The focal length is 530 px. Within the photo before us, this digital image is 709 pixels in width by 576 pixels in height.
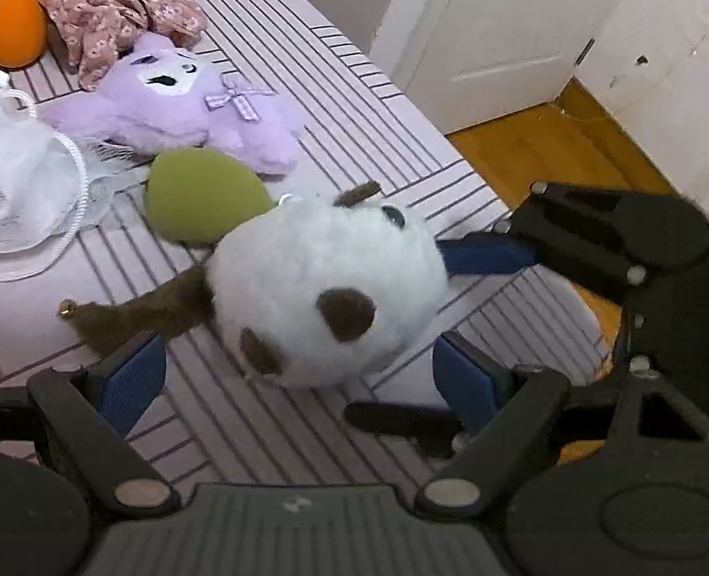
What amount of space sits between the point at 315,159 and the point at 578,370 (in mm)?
175

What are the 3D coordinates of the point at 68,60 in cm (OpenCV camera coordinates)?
(-14.5, -11.4, 22.2)

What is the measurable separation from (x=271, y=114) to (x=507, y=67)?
111.0 centimetres

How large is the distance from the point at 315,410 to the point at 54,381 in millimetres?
125

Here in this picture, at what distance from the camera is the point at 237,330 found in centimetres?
16.7

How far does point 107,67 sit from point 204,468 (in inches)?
7.61

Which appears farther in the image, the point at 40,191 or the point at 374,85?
the point at 374,85

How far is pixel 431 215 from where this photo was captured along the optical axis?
27.1 cm

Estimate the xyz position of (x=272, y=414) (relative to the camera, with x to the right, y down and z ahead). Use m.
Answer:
(-0.030, 0.048, 0.194)

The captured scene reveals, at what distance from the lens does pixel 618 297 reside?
18.1cm

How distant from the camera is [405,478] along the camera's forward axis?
7.80 inches

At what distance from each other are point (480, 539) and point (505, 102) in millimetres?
1432

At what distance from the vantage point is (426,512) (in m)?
0.062

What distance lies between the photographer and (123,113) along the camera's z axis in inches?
7.60

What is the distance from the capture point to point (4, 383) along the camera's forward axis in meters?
0.161

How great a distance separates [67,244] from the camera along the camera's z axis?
194 millimetres

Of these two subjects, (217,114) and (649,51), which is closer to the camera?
(217,114)

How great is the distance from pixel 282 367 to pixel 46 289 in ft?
0.336

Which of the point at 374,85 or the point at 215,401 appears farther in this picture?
the point at 374,85

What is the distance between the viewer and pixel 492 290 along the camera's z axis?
261 millimetres

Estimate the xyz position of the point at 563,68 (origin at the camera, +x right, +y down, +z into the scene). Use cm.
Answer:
(63.1, -61.9, 136.7)

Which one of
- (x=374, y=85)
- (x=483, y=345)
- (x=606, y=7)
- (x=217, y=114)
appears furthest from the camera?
(x=606, y=7)

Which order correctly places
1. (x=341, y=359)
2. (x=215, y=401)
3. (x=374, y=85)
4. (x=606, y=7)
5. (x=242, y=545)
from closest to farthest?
(x=242, y=545) < (x=341, y=359) < (x=215, y=401) < (x=374, y=85) < (x=606, y=7)
